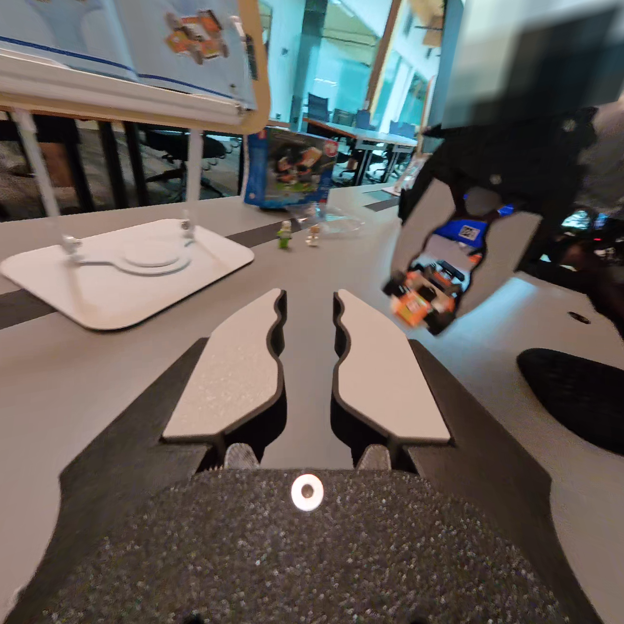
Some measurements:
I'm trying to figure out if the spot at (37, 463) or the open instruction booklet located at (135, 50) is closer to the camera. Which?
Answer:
The spot at (37, 463)
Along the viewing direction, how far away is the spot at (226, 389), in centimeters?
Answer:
About 7.4 cm
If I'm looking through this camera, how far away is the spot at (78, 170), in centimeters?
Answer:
About 141.4 cm
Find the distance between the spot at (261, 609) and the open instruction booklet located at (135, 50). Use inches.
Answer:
About 13.1 in
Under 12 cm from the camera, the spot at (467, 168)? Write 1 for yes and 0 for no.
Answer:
0
